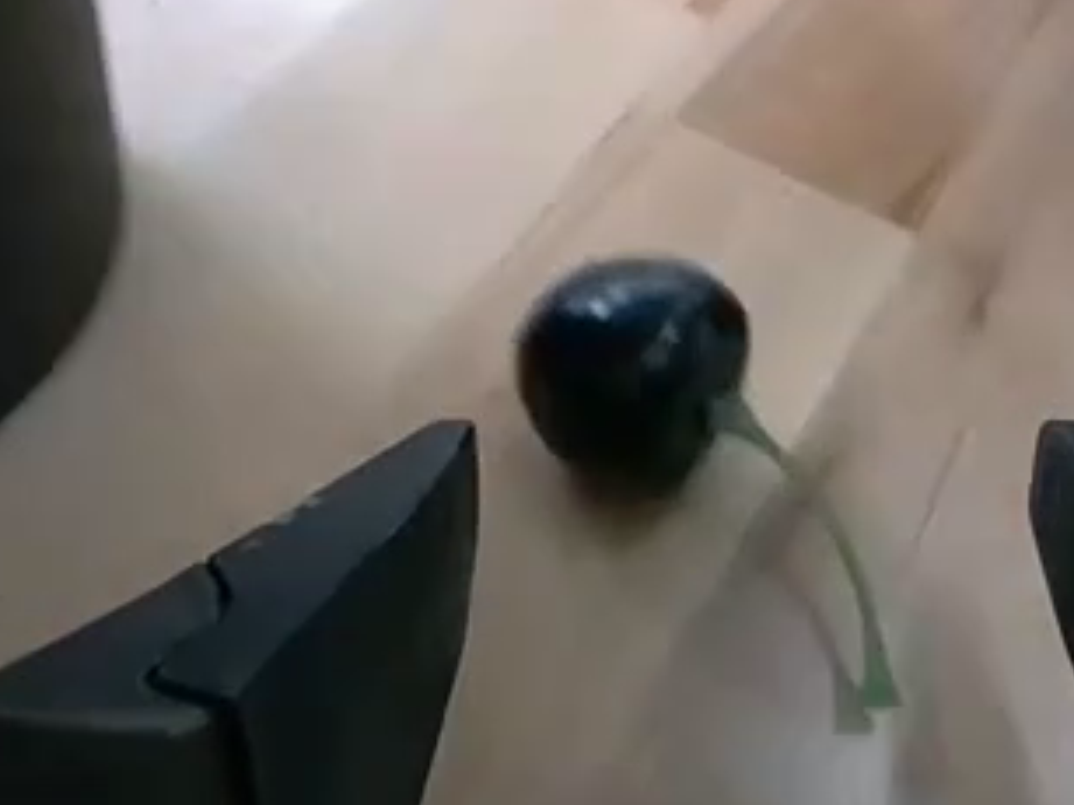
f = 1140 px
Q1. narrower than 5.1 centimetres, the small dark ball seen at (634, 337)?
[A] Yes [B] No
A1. [A] Yes

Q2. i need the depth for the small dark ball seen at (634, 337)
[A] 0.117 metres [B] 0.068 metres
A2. [A] 0.117 metres

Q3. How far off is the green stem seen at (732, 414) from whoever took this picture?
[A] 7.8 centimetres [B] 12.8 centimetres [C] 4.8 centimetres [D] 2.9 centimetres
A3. [B] 12.8 centimetres

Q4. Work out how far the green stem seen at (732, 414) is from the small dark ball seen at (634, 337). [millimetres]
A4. 18 millimetres

